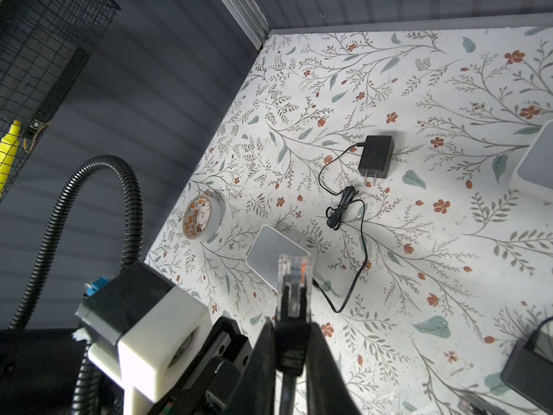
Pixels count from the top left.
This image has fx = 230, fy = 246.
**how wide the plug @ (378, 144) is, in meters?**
0.038

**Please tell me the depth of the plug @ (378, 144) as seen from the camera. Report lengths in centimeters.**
31.5

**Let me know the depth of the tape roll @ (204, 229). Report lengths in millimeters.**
452

